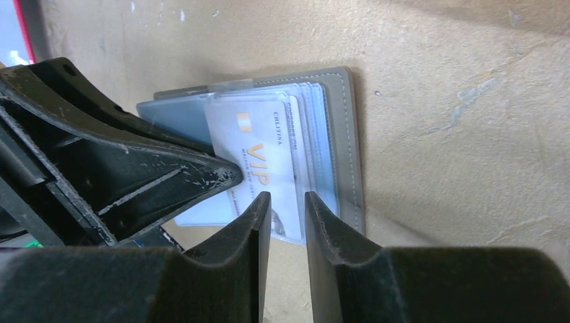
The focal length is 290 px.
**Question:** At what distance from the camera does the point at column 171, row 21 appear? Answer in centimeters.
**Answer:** 21.2

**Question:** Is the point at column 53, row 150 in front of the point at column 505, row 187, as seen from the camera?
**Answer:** nope

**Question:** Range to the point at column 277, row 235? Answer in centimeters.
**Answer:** 18.6

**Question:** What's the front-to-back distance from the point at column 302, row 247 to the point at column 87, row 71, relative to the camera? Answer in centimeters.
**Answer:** 14.7

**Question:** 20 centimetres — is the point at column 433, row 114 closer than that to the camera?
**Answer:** yep

